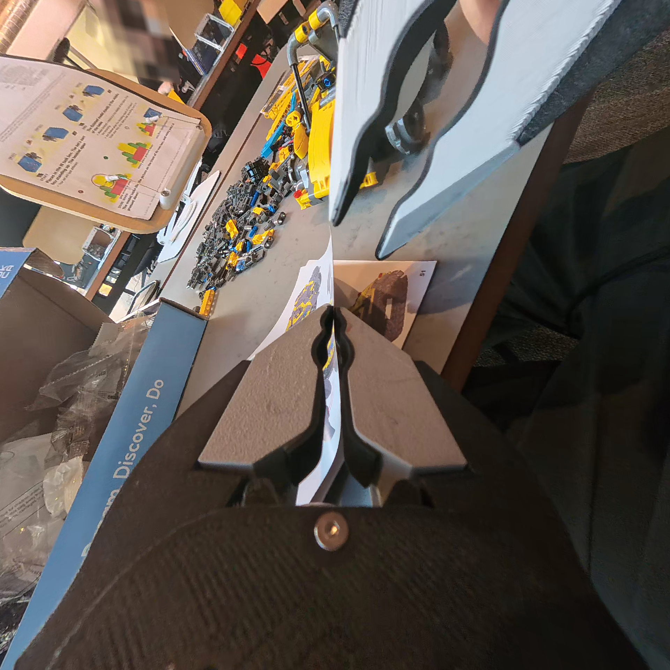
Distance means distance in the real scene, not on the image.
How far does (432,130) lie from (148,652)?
28.1cm

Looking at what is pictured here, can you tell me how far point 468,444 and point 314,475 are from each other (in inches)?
4.20

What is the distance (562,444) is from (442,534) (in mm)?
188

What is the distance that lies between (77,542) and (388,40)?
1.219 feet

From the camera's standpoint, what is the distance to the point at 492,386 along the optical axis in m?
0.252

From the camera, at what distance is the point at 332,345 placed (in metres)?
0.171

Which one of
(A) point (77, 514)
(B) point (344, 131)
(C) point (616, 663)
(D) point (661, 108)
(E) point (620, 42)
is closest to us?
(C) point (616, 663)

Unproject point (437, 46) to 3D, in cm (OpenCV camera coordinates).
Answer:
(7.8, -22.1, 21.5)

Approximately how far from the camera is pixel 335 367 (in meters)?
0.166

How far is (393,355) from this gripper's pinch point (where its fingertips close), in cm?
6.2

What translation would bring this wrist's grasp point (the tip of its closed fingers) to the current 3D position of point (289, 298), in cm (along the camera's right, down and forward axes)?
(-4.0, -1.8, 9.6)

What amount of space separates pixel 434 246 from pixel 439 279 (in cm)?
2.5

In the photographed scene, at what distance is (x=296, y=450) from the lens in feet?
0.224

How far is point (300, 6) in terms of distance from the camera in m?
3.765

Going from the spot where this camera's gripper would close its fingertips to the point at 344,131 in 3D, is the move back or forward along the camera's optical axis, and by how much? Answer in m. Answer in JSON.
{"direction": "back", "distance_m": 0.041}

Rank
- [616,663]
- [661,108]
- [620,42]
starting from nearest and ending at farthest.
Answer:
[616,663], [620,42], [661,108]

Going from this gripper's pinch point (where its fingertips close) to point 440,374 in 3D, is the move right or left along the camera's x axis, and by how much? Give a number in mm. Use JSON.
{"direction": "right", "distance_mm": 52}

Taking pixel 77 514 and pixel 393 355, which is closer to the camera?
pixel 393 355

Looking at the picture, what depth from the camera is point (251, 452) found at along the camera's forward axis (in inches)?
2.63

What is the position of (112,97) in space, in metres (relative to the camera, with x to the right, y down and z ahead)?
(-0.418, -0.447, 0.530)

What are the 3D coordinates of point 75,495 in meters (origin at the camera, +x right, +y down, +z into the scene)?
(-0.219, 0.135, 0.237)

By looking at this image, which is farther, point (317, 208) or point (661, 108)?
point (661, 108)

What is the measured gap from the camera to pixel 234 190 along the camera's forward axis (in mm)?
424

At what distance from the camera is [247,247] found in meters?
0.344

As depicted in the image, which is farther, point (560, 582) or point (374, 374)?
point (374, 374)

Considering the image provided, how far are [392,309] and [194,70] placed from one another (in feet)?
8.072

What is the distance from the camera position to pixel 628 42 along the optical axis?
0.071 m
